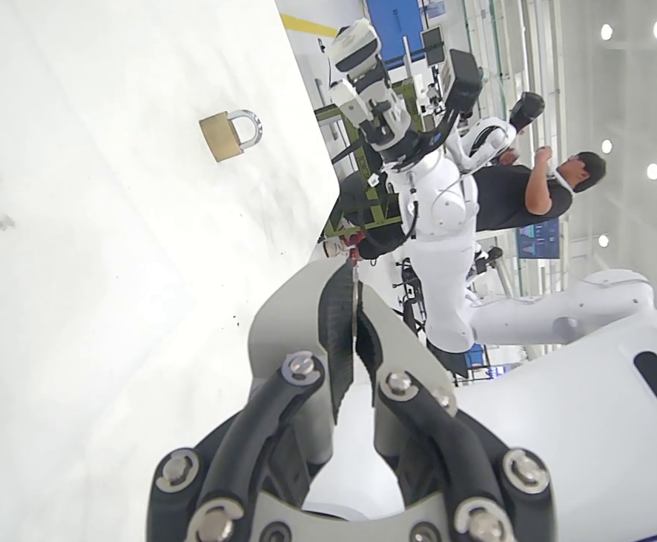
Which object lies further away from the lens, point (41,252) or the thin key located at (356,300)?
point (41,252)
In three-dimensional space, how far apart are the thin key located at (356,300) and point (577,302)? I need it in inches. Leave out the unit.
22.0
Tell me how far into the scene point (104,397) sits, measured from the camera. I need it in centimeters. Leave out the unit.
23.1
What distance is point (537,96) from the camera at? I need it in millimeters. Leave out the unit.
2268
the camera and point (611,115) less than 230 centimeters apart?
nope
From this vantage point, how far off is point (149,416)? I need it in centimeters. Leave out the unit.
25.8
